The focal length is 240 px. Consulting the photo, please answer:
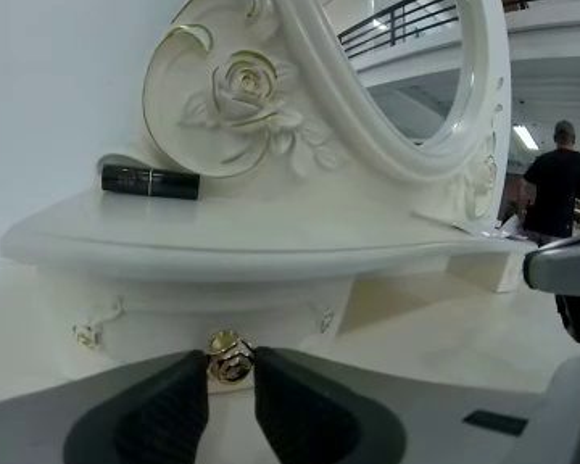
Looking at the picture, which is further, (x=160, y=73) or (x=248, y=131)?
(x=248, y=131)

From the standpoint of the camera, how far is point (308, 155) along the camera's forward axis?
0.241 meters

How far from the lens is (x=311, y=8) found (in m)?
0.183

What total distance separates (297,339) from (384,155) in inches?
9.04

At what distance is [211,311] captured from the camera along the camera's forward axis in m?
0.109

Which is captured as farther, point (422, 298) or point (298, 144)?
point (422, 298)

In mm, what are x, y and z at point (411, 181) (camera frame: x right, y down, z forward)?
(164, -66, 318)

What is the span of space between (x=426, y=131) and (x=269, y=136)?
1.068 ft

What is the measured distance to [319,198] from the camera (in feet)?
0.866

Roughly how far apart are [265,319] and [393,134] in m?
0.256

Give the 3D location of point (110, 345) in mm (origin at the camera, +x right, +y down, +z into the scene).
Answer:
(-82, 56, 88)

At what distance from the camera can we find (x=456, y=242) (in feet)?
0.702

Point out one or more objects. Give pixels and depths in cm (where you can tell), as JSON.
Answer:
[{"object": "smaller knob", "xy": [89, 335]}, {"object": "small gold knob", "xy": [229, 355]}, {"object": "raised shelf", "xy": [247, 242], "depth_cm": 10.0}]

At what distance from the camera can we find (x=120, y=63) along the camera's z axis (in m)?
0.153

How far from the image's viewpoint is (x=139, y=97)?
5.80 inches

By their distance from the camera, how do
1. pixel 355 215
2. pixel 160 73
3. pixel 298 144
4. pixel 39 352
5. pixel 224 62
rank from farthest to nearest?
1. pixel 355 215
2. pixel 298 144
3. pixel 224 62
4. pixel 160 73
5. pixel 39 352

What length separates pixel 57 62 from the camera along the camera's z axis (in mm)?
122

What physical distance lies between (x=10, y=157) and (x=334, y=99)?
0.316m
